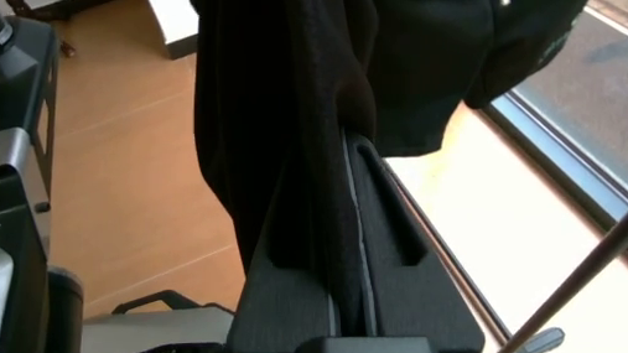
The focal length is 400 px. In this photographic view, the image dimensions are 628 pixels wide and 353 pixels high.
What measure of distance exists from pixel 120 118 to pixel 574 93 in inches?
62.64

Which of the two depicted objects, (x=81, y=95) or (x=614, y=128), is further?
(x=81, y=95)

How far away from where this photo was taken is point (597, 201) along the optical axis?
44.35 inches

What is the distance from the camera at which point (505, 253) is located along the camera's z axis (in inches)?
44.08

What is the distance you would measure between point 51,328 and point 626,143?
4.290ft

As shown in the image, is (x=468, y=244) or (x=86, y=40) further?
(x=86, y=40)

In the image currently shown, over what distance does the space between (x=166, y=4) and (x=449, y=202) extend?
140.7 cm

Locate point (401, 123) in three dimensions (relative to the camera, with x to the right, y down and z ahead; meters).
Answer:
(0.130, -0.080, 0.598)

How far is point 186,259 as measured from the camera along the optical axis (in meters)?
1.203

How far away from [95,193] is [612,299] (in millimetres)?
1571

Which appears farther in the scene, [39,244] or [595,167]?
[595,167]

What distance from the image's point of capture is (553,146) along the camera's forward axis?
4.078 feet

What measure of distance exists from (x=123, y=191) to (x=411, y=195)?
97.7cm

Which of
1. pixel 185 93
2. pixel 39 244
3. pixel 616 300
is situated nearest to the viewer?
pixel 39 244

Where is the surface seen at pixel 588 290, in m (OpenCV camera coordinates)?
(0.695, 0.288, 1.045)

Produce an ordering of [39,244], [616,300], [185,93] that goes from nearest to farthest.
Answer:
[39,244]
[616,300]
[185,93]

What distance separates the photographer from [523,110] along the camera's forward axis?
52.51 inches

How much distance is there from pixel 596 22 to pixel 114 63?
184.2cm

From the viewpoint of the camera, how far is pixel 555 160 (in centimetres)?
121.5

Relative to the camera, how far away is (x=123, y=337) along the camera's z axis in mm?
870

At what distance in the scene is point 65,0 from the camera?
6.697 ft

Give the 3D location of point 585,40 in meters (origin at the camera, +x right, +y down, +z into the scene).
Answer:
(0.695, -0.350, 1.031)

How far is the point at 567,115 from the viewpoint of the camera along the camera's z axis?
1.199 m
